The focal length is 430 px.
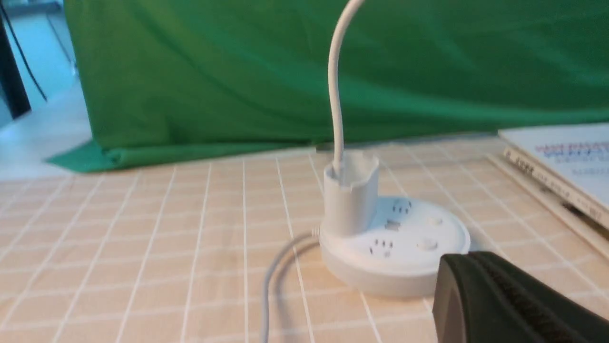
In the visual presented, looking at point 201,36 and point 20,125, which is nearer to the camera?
point 201,36

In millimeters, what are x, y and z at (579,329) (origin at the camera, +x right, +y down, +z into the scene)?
(51, 29, 81)

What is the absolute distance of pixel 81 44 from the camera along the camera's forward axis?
22.58 inches

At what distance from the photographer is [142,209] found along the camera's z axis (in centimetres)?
50.4

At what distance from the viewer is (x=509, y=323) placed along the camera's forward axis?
90mm

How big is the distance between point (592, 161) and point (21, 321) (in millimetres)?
568

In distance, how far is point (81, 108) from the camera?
2.857 ft

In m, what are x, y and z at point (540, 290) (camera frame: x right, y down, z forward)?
(0.053, 0.026, 0.097)

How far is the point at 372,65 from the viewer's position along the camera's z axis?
0.627 m

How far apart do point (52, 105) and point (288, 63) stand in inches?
23.13

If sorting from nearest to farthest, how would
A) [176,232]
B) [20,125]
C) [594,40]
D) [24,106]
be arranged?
[176,232] < [594,40] < [20,125] < [24,106]

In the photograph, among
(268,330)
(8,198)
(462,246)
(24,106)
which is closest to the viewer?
(268,330)

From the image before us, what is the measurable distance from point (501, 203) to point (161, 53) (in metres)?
0.470

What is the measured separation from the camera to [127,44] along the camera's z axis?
0.575 metres

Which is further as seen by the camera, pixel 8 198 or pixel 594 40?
pixel 594 40

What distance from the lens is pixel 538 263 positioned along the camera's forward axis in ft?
1.286

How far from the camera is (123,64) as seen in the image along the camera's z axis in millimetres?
586

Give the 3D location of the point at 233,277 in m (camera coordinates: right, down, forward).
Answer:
(-0.065, 0.091, 0.387)

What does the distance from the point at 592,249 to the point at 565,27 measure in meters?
0.367

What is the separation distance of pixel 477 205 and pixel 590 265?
129 mm

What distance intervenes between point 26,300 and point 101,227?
116 millimetres

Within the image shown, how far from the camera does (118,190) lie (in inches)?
21.70

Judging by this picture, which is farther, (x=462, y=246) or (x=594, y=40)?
(x=594, y=40)
